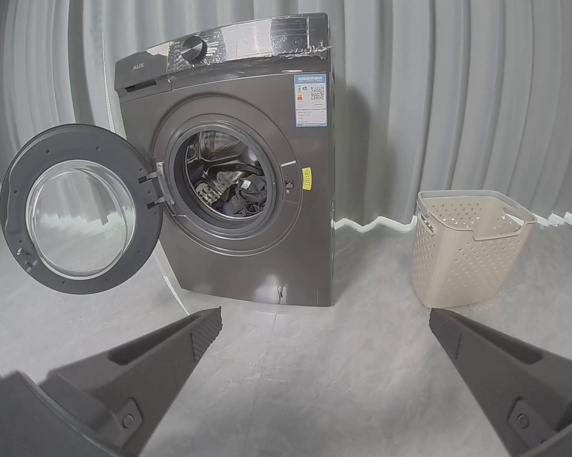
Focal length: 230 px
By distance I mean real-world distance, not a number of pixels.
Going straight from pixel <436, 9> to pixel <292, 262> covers 117.9 cm.
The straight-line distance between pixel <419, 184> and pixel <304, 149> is 83.0 cm.
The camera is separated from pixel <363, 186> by 104.4 cm.
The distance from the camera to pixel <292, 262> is 66.6 cm.
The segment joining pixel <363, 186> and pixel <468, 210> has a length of 50.1 cm.
